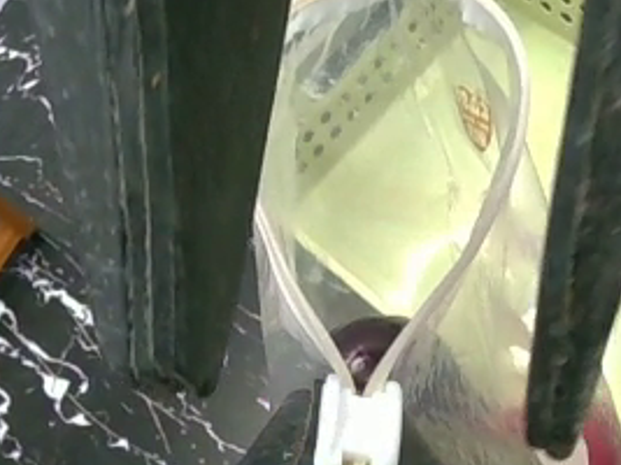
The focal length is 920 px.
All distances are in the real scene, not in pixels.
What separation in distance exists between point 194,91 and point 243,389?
437 millimetres

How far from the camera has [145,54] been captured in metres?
0.079

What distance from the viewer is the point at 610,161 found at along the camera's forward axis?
0.235ft

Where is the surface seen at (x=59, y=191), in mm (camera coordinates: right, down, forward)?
(-166, -26, 620)

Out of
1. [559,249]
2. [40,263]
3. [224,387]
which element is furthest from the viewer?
[40,263]

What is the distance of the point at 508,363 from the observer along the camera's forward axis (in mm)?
191

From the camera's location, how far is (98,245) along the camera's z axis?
83mm

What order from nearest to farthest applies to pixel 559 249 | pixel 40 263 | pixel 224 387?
1. pixel 559 249
2. pixel 224 387
3. pixel 40 263

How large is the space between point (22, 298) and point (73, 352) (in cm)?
6.0

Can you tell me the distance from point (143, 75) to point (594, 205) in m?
0.039

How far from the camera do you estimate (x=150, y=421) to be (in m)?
0.522

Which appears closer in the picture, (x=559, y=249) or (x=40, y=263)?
(x=559, y=249)

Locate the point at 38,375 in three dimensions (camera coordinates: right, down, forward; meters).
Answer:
(-0.166, 0.088, 0.561)

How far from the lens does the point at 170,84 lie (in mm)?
81

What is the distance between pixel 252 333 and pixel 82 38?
451mm

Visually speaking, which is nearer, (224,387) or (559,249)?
(559,249)

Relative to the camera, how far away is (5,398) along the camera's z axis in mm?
562

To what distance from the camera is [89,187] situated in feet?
0.267

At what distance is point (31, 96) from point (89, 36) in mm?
623

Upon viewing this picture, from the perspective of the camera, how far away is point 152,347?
0.085 metres

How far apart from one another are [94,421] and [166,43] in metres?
0.485

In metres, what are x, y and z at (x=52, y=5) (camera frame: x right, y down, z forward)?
(-0.021, -0.018, 0.077)
